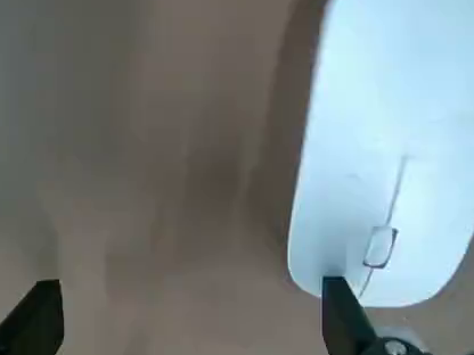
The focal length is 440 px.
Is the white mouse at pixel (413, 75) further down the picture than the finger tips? no
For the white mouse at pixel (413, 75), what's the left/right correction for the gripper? right 6.8 centimetres
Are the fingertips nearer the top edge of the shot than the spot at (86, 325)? yes
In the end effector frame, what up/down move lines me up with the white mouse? up 7.3 centimetres
